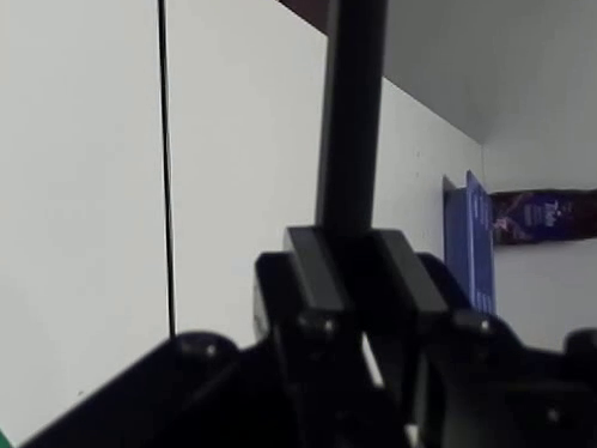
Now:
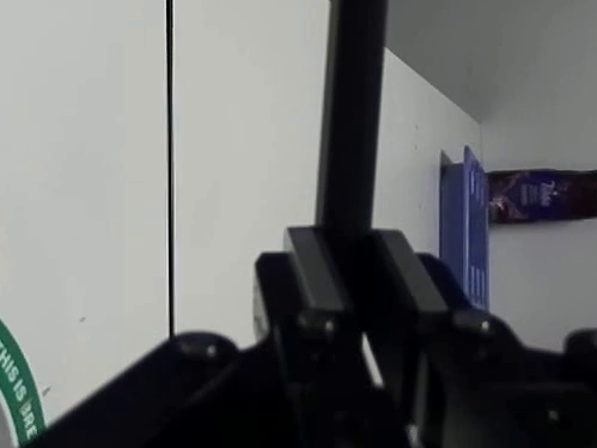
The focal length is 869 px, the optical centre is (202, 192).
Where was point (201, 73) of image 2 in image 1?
[197, 124]
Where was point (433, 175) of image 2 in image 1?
[436, 200]
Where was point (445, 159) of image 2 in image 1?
[448, 184]
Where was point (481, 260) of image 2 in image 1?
[487, 284]
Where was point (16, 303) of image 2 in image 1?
[7, 395]
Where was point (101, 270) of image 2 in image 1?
[98, 338]
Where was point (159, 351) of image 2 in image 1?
on the gripper
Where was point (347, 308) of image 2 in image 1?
on the gripper
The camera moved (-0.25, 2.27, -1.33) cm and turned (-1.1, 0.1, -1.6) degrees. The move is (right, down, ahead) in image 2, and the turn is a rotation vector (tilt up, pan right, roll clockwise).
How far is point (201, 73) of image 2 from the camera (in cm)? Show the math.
Match in image 1: (197, 124)
Lens distortion: small
Without the rotation = (197, 124) rotated by (1.1, -0.1, 1.6) degrees = (198, 107)
Shift in y = 107 − 73 = 34 px
Pixels from centre = 107 − 192 = -85 px
Depth = (focal length × move down − pixels from centre × move ahead) ÷ shift = (869 × 2.27 − (-85) × (-1.33)) ÷ 34 = (1972.63 − 113.05) ÷ 34 = 1859.58 ÷ 34 = 54.7 cm
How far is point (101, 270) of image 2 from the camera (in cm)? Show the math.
Match in image 1: (98, 338)
Lens distortion: small
Without the rotation = (98, 338) rotated by (1.1, -0.1, 1.6) degrees = (93, 318)
Shift in y = 318 − 270 = 48 px
Pixels from centre = 318 − 192 = 126 px
Depth = (focal length × move down − pixels from centre × move ahead) ÷ shift = (869 × 2.27 − 126 × (-1.33)) ÷ 48 = (1972.63 − (-167.58)) ÷ 48 = 2140.21 ÷ 48 = 44.6 cm
